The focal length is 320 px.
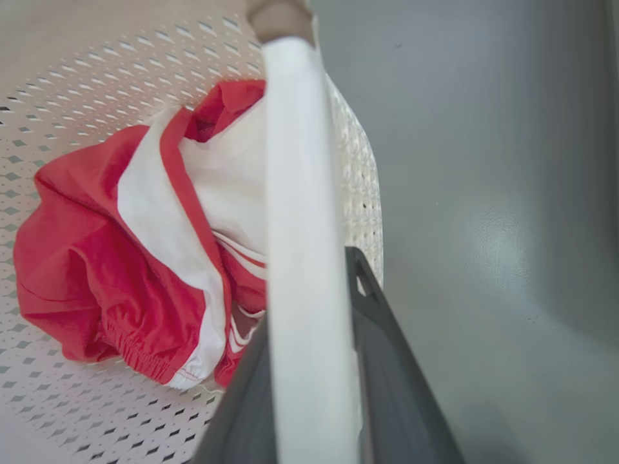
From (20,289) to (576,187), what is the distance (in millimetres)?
333

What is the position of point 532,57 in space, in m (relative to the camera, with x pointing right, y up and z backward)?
(0.127, 0.099, -0.170)

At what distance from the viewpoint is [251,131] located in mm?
157

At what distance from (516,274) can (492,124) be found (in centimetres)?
9.0

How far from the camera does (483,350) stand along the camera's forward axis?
0.629ft

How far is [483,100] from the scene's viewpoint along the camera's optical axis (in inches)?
7.12

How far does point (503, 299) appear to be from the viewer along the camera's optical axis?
185mm

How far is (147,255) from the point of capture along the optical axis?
0.182 meters

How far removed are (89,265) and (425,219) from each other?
0.651 ft

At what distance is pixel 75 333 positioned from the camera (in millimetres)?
202

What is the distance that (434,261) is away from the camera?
0.198 meters

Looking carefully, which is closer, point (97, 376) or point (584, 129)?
point (584, 129)

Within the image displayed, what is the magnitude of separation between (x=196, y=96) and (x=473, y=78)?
160 mm

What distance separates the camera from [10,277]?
8.35 inches

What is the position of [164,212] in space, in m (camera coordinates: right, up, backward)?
(-0.076, 0.010, -0.165)

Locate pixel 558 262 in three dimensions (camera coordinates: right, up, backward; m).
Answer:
(0.143, -0.018, -0.173)

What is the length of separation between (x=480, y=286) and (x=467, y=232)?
0.034 meters

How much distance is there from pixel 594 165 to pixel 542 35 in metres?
0.079

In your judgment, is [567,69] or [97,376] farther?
[97,376]

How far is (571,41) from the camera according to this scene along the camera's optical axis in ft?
0.539
